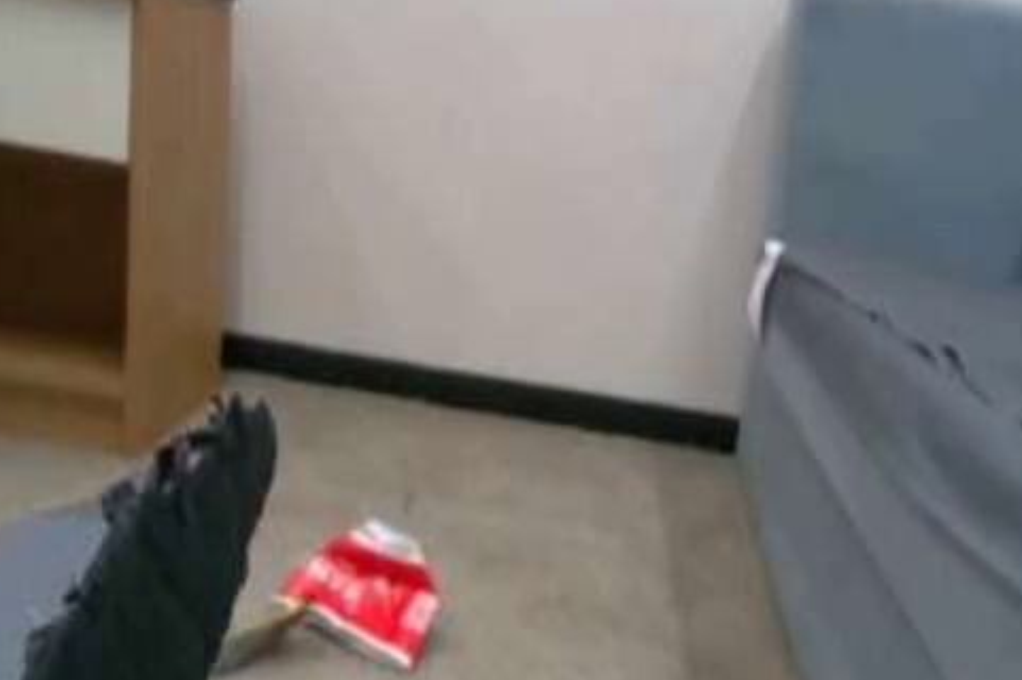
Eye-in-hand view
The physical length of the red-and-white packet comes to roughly 0.145 meters.
